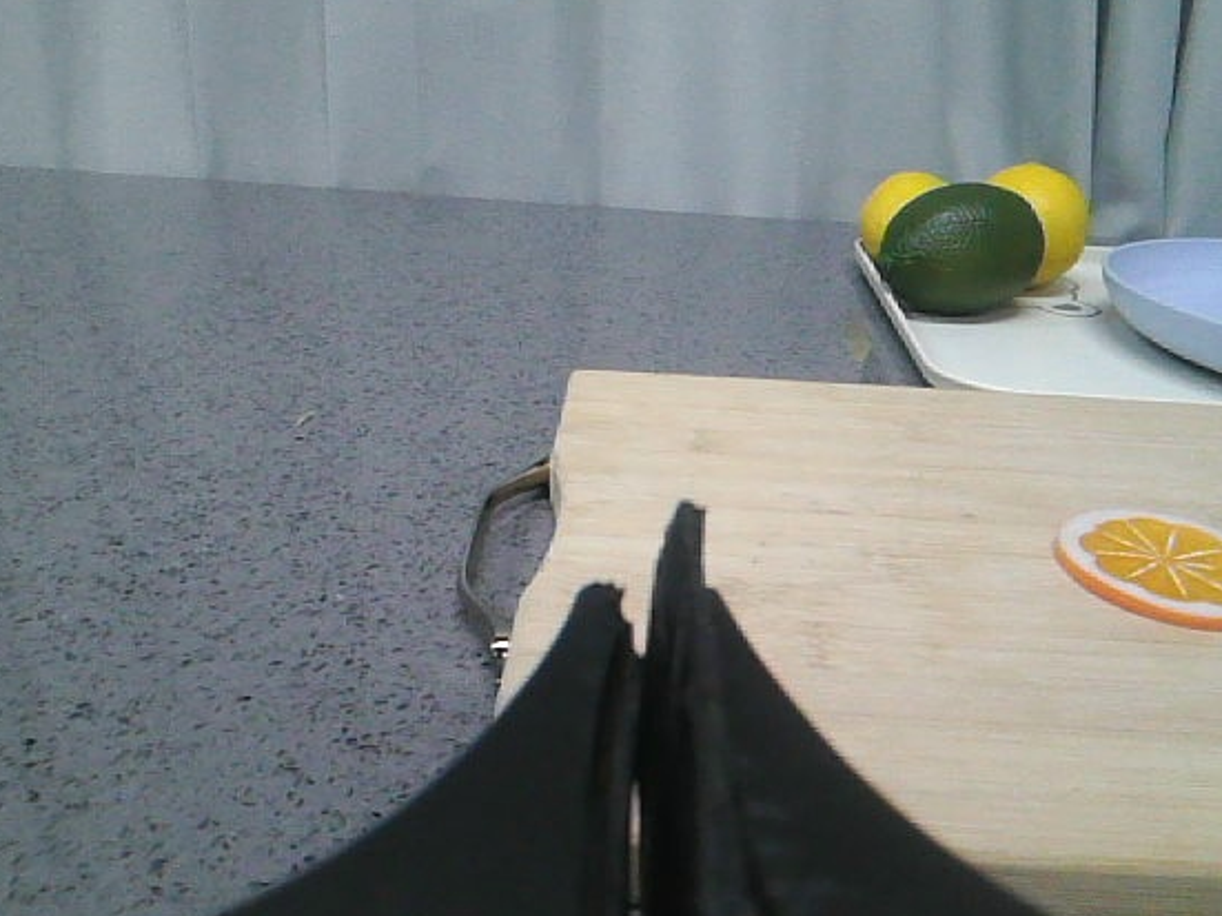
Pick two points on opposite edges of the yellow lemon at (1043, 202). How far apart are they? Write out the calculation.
True size ~ 6.2 cm
Opposite edges: (1027, 163), (1071, 265)
Apparent size = sqrt((1071 - 1027)**2 + (265 - 163)**2) = 111 px
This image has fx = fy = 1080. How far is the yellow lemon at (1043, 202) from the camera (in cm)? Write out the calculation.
Distance from the camera = focal length * true size / apparent size = 1080 * 6.2 / 111 = 60.3 cm
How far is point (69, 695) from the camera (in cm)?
24.4
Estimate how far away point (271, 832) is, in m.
0.21
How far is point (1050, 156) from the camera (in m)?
0.75
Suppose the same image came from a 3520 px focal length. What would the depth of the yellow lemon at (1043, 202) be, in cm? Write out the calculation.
Distance from the camera = focal length * true size / apparent size = 3520 * 6.2 / 111 = 196.6 cm
